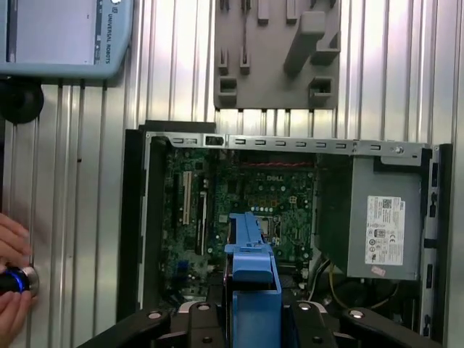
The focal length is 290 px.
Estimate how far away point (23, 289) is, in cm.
47.7
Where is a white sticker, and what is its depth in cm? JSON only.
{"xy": [386, 210], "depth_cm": 32.7}
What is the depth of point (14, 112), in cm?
49.8
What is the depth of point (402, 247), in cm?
32.5
